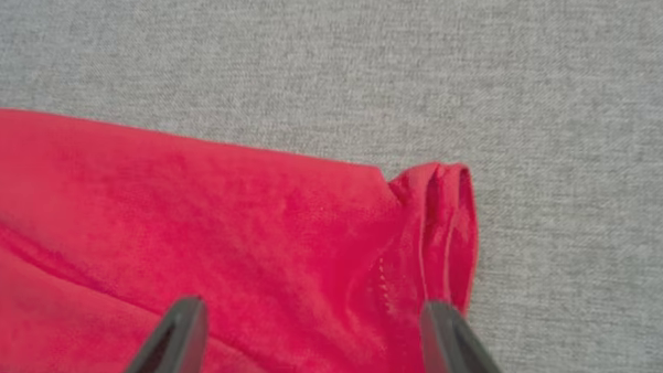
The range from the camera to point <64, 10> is 0.22m.
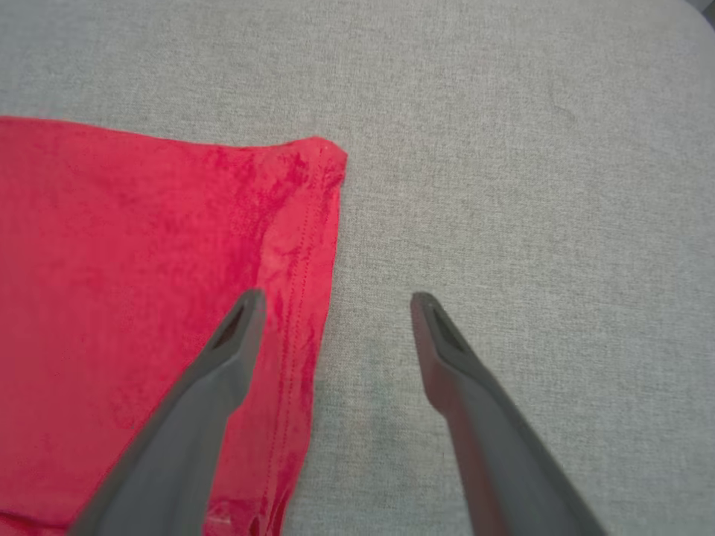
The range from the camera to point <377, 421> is 0.18m.
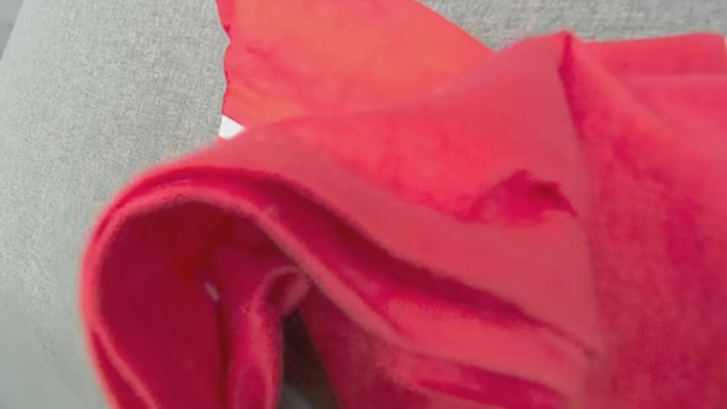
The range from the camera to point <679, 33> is 0.17m.
